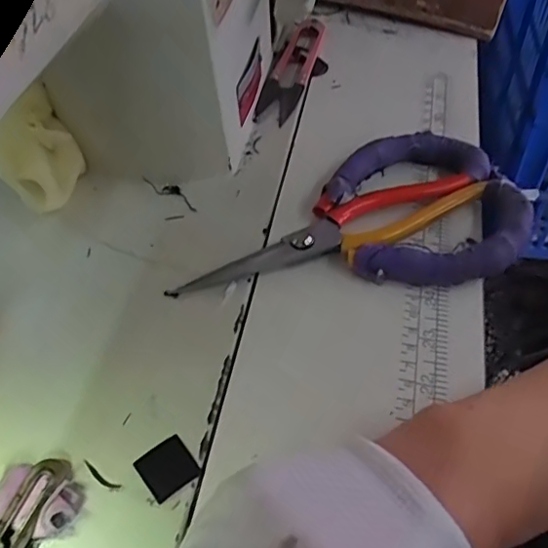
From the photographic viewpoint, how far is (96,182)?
1.154ft

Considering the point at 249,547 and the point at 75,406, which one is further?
the point at 75,406

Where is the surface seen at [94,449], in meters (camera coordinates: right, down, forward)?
(-0.079, 0.077, 0.252)

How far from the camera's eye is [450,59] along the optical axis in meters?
0.418

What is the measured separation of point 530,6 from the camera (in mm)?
622

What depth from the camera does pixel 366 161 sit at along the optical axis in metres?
0.339

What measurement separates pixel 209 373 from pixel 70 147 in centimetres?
16.4

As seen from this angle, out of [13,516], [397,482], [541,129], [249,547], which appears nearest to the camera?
[249,547]

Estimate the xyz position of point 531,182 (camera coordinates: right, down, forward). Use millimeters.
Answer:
(376, -133, 834)

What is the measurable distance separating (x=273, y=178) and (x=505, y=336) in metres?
0.892

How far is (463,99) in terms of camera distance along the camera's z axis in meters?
0.386

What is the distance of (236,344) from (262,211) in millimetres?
91

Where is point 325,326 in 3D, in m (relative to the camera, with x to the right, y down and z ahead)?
(0.026, 0.026, 0.285)

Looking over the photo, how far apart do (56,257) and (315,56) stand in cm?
24.0

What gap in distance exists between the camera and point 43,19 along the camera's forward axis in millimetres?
260

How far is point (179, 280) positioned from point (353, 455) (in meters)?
0.142

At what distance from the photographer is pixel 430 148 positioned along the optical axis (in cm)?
34.9

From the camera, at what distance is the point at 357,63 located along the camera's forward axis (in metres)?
0.409

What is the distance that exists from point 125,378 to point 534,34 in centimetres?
64.3

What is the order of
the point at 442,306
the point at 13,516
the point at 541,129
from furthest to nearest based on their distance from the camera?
1. the point at 541,129
2. the point at 442,306
3. the point at 13,516

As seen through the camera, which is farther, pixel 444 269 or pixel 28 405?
pixel 444 269

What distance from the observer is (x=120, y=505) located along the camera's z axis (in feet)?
0.782

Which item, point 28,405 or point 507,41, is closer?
point 28,405
